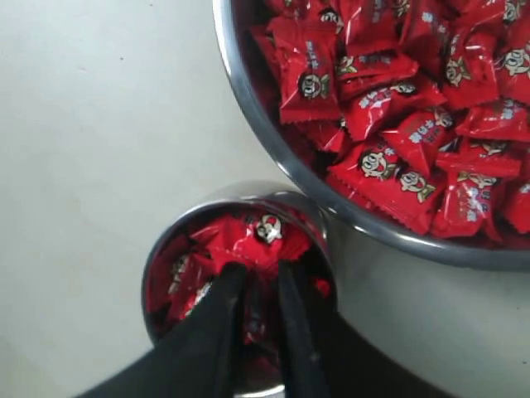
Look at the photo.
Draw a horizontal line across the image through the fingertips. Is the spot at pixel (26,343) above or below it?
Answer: Below.
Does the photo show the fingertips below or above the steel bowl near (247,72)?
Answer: Below.
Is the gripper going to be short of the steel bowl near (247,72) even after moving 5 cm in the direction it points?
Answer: Yes.
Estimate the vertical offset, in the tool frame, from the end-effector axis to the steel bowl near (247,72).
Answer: Up by 5.5 cm.
